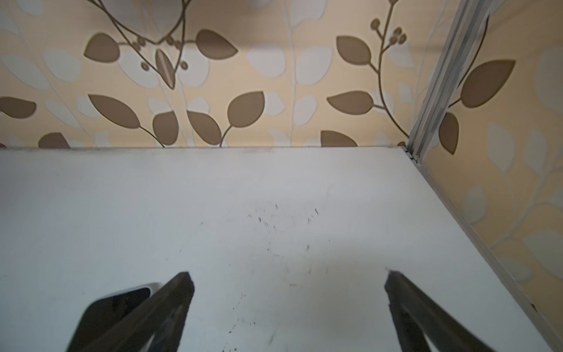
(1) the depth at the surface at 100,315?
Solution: ~0.228 metres
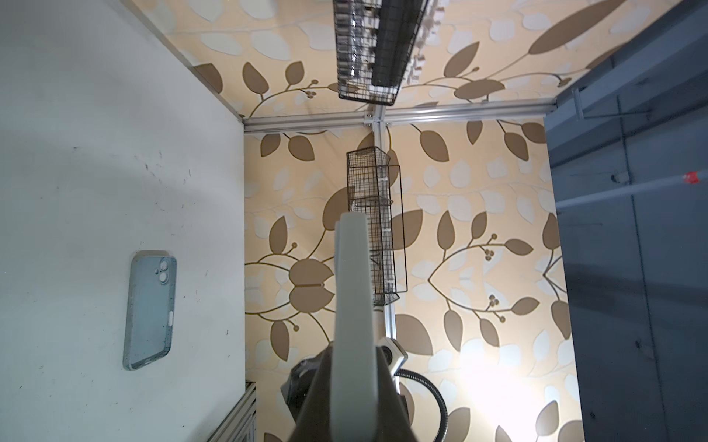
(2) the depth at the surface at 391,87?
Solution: ~0.359 metres
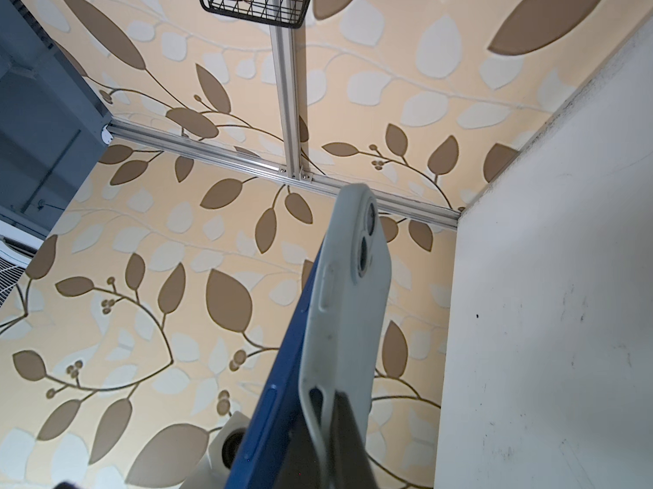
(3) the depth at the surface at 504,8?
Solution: ~0.348 metres
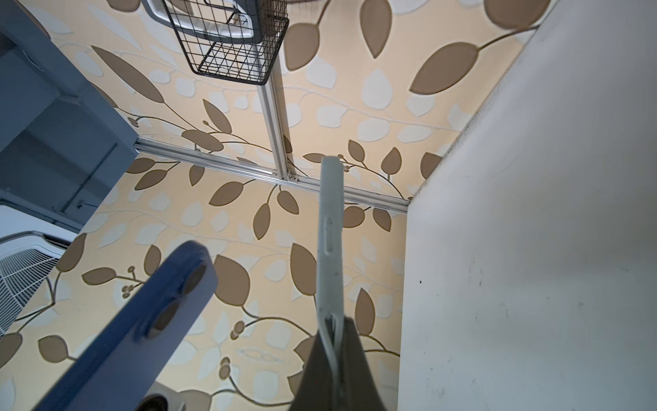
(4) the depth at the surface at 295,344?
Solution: ~0.585 metres
